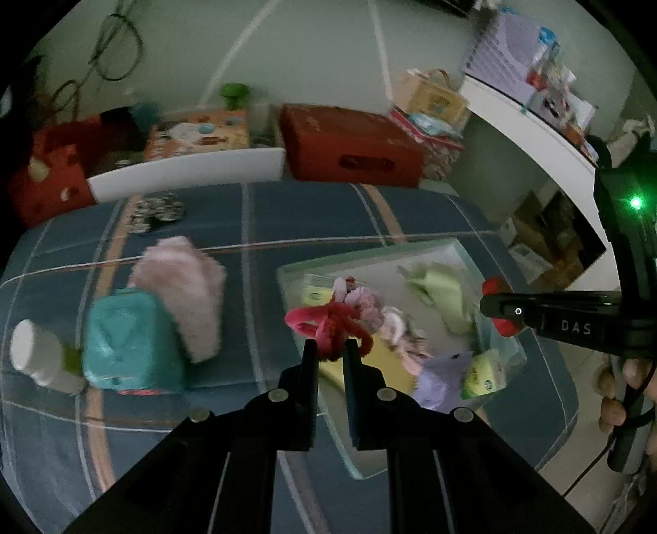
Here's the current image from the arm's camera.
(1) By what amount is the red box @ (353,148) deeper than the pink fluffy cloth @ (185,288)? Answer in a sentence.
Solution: The depth of the red box @ (353,148) exceeds that of the pink fluffy cloth @ (185,288) by 26.1 centimeters.
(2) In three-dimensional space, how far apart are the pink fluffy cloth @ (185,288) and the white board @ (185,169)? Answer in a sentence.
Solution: The pink fluffy cloth @ (185,288) and the white board @ (185,169) sit about 26.5 centimeters from each other.
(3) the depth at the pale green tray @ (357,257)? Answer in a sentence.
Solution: Measured from the camera, the pale green tray @ (357,257) is 31.7 centimeters away.
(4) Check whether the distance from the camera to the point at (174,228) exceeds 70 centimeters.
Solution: No.
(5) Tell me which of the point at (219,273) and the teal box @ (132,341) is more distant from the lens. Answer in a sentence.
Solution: Of the point at (219,273) and the teal box @ (132,341), the camera is farther from the point at (219,273).
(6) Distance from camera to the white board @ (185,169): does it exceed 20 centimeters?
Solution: Yes.
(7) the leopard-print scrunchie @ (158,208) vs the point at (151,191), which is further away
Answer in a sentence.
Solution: Between the point at (151,191) and the leopard-print scrunchie @ (158,208), the one that lies farther from the camera is the point at (151,191).
